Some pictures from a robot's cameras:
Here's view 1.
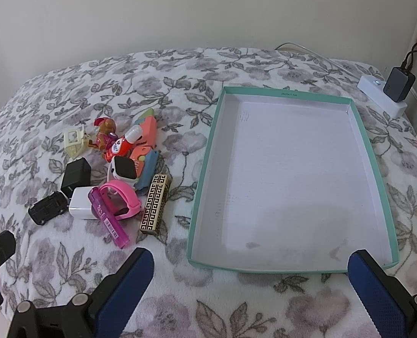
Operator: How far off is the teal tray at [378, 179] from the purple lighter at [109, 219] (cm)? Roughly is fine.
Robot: 34 cm
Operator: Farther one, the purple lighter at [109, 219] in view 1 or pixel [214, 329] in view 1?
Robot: the purple lighter at [109, 219] in view 1
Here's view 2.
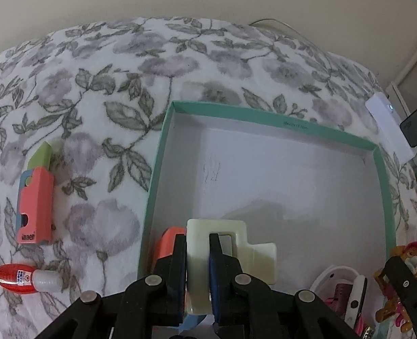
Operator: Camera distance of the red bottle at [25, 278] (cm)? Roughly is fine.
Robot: 10 cm
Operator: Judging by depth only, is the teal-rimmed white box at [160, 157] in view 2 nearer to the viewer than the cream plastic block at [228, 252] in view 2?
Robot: nope
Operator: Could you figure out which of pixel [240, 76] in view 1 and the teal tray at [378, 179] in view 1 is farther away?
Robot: pixel [240, 76] in view 1
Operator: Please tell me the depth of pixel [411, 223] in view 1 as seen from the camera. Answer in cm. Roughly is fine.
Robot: 22 cm
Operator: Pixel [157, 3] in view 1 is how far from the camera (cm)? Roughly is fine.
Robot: 51 cm
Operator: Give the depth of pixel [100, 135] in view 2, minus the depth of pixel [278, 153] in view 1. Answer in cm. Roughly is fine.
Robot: -14 cm
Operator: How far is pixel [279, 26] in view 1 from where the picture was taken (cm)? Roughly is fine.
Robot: 50 cm
